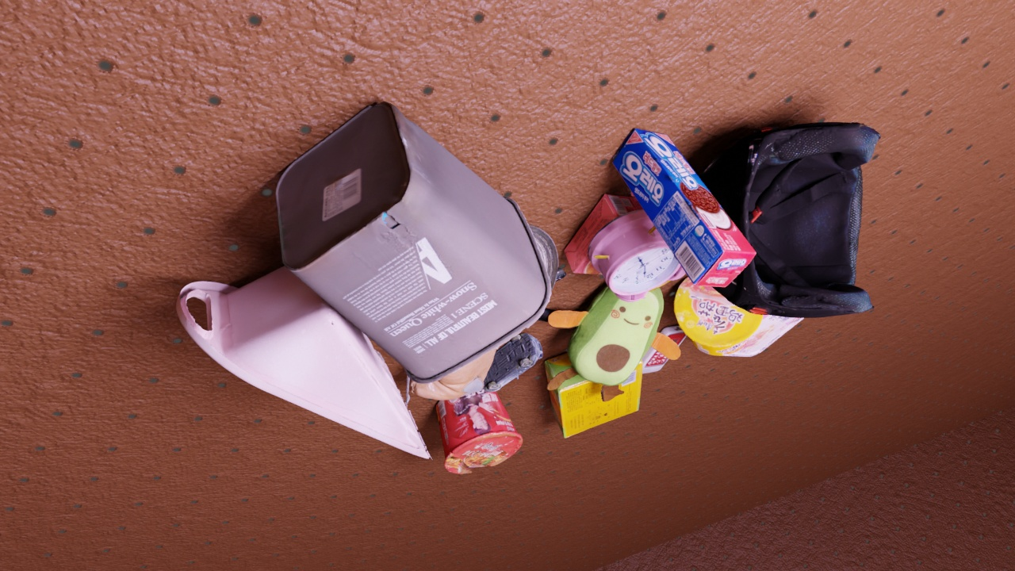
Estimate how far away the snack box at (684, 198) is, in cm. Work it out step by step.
Opposite edges: (629, 132), (736, 278)
Real size across the view ≈ 20.6 cm
Size in the image = √((736 - 629)² + (278 - 132)²) = 181 px
Focal length ≈ 730 px
Depth = focal length × real size / size in the image = 730 × 20.6 / 181 = 83.1 cm
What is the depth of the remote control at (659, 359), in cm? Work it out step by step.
Opposite edges: (679, 327), (643, 373)
Real size across the view ≈ 10.9 cm
Size in the image = √((679 - 643)² + (373 - 327)²) = 58 px
Depth = focal length × real size / size in the image = 730 × 10.9 / 58 = 137.2 cm
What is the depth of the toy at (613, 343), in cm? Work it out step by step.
Opposite edges: (567, 351), (680, 350)
Real size across the view ≈ 17.6 cm
Size in the image = √((680 - 567)² + (351 - 350)²) = 113 px
Depth = focal length × real size / size in the image = 730 × 17.6 / 113 = 113.7 cm
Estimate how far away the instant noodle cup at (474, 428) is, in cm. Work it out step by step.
Opposite edges: (445, 454), (522, 437)
Real size across the view ≈ 13.5 cm
Size in the image = √((522 - 445)² + (454 - 437)²) = 79 px
Depth = focal length × real size / size in the image = 730 × 13.5 / 79 = 124.7 cm
